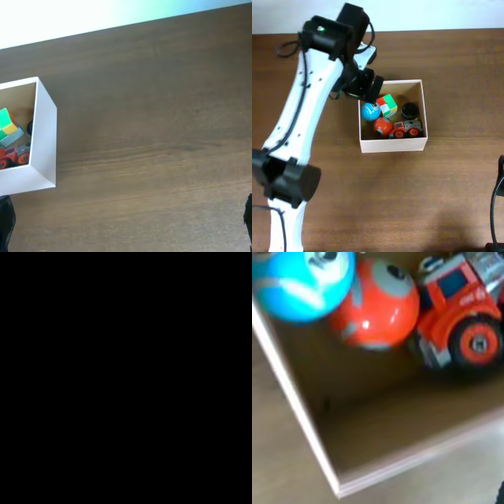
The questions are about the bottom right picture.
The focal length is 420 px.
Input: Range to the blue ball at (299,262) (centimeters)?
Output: 20.2
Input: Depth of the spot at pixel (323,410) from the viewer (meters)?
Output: 0.320
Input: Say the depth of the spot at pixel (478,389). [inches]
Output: 10.5
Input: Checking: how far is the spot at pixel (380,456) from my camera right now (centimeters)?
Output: 23.5
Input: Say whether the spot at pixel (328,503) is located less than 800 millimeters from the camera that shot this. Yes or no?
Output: yes
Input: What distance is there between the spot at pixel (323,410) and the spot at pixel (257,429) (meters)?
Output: 0.053
